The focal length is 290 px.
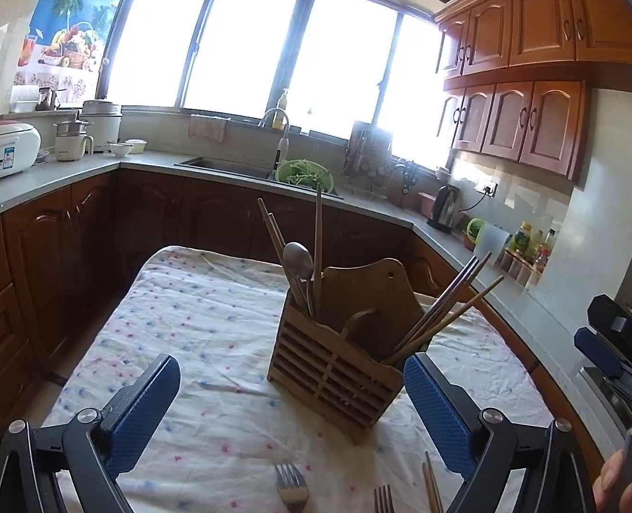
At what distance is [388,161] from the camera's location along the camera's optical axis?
157.6 centimetres

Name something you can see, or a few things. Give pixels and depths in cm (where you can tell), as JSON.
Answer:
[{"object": "rice cooker", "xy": [2, 152]}, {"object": "wooden caddy", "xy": [336, 370], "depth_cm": 27.6}, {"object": "larger fork", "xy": [296, 507], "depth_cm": 18.6}, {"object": "spoon", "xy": [298, 262], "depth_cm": 27.0}]

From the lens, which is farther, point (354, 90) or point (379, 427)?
point (354, 90)

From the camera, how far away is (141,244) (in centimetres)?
124.2

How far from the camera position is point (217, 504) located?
168mm

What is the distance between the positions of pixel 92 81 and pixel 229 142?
1200mm

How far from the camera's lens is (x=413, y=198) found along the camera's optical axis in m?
1.691

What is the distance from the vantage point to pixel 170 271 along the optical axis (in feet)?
1.576

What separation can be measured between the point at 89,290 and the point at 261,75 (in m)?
1.645

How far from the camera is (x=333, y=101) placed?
68.57 inches

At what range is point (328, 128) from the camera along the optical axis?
1.797 m

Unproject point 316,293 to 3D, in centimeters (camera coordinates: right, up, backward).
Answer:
(0.1, -3.7, -28.9)

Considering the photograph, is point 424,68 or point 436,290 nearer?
point 436,290

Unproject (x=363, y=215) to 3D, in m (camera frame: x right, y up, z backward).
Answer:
(0.213, 0.187, -1.296)

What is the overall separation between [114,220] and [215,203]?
542 millimetres

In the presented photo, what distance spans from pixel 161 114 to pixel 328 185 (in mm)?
1154

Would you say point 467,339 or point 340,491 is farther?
point 467,339

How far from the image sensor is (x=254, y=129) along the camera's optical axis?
1590 millimetres
